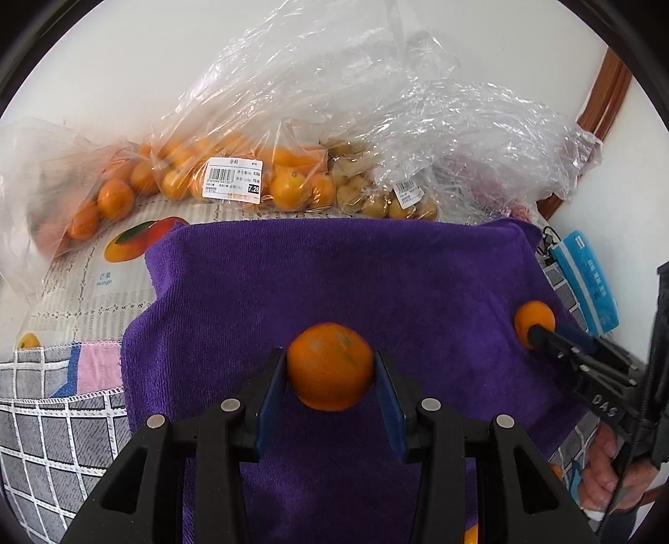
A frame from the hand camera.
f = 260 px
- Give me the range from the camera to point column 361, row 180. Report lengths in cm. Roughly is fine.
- Maybe 20 cm.
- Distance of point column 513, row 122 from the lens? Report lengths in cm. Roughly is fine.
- 14 cm or so.
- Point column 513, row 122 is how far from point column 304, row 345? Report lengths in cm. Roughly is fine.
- Around 24 cm, point to point.
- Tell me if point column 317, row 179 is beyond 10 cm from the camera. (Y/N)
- Y.
